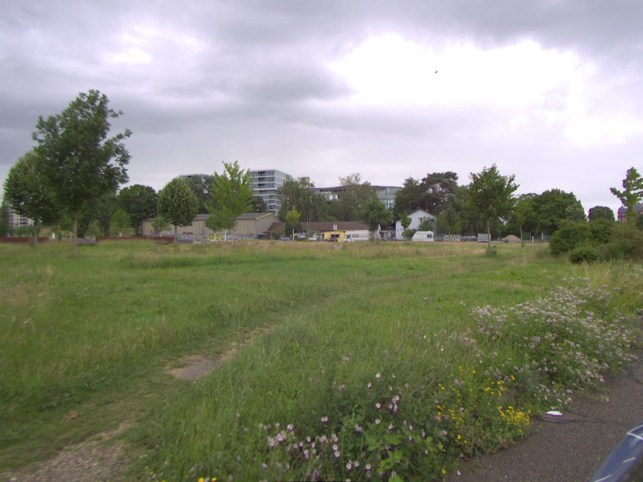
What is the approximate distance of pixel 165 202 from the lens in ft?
143

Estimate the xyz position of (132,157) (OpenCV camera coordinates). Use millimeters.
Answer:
(-11611, -4928, 24322)

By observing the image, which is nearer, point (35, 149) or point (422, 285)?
point (422, 285)

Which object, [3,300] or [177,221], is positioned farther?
[177,221]

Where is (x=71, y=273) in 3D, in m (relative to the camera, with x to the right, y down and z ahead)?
(-9.02, 1.14, 14.36)

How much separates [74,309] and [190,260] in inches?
413

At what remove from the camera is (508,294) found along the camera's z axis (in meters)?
8.71

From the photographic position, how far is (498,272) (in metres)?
13.8

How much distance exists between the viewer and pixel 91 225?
75.3m

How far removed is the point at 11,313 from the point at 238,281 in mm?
5425

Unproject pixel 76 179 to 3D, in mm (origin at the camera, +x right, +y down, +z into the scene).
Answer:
(-12946, -3137, 21034)

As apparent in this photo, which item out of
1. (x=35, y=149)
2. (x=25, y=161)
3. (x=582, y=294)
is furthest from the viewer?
(x=25, y=161)

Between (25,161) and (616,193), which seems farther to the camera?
(25,161)

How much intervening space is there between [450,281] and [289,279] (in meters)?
4.32

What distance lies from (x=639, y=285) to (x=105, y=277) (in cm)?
1422

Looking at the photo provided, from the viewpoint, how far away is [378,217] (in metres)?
49.8

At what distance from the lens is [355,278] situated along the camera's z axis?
39.7 ft

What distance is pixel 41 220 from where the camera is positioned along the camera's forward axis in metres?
32.6

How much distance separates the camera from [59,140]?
21.2 metres

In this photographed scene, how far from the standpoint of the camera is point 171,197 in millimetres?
44128

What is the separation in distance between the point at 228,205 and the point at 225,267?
15.8 metres

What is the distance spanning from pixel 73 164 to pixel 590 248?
2609 cm

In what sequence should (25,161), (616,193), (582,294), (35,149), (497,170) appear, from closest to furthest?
(582,294), (35,149), (497,170), (616,193), (25,161)
